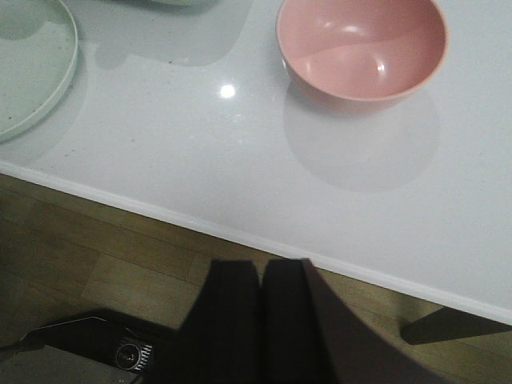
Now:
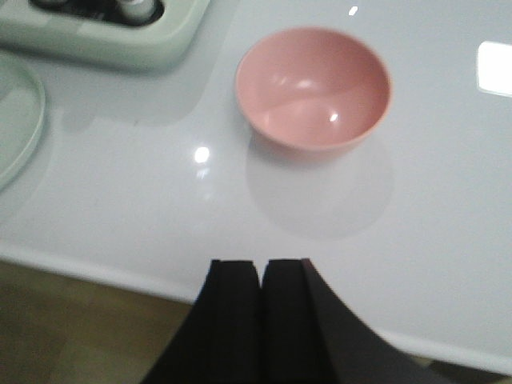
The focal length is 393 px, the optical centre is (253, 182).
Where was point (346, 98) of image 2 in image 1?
[395, 45]
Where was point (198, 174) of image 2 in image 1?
[234, 119]
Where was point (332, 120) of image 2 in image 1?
[378, 70]
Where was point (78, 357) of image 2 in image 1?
[110, 269]
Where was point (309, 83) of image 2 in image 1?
[355, 27]
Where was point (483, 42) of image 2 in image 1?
out of view
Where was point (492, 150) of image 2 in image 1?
out of view
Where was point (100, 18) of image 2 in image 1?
out of view
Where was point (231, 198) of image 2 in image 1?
[265, 147]
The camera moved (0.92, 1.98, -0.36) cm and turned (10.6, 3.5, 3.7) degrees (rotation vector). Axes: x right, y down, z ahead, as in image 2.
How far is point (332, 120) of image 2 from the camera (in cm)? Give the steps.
Same point in image 1: (378, 70)
Lens distortion: small
Without the rotation = (378, 70) rotated by (-10.6, -3.5, -3.7) degrees = (343, 140)
Disparity in y = 140 - 120 = 20 px
Pixels from centre = 140 - 182 = -42 px
Depth = (focal length * move down - pixels from centre * move ahead) / disparity = (393 * 1.98 - (-42) * (-0.36)) / 20 = (778.14 - 15.12) / 20 = 763.02 / 20 = 38.2 cm
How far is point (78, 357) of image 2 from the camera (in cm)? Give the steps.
Same point in image 1: (110, 269)
Lens distortion: small
Without the rotation = (110, 269) rotated by (-10.6, -3.5, -3.7) degrees = (81, 364)
Disparity in y = 364 - 357 = 7 px, too small to triangulate
Depth: about 101.6 cm
